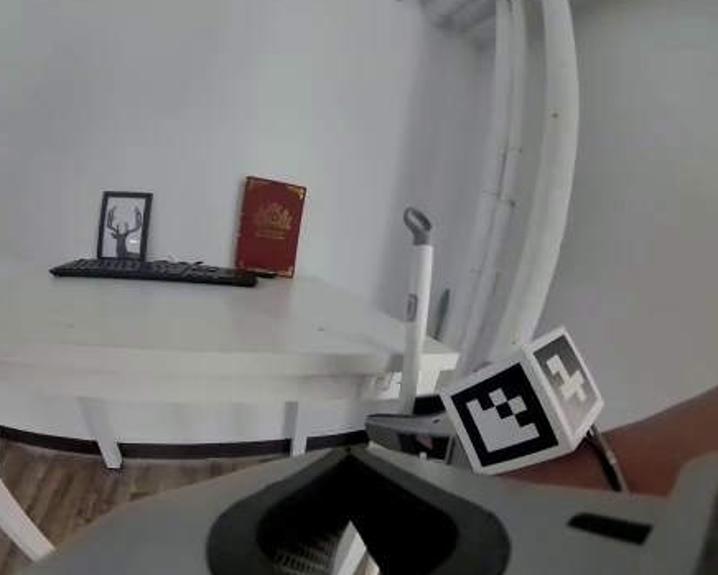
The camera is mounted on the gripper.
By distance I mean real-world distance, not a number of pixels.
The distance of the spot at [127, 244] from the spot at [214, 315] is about 57cm.
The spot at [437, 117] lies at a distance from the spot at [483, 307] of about 77cm.
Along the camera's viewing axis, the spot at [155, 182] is 55cm out.
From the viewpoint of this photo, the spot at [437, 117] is 90cm away.
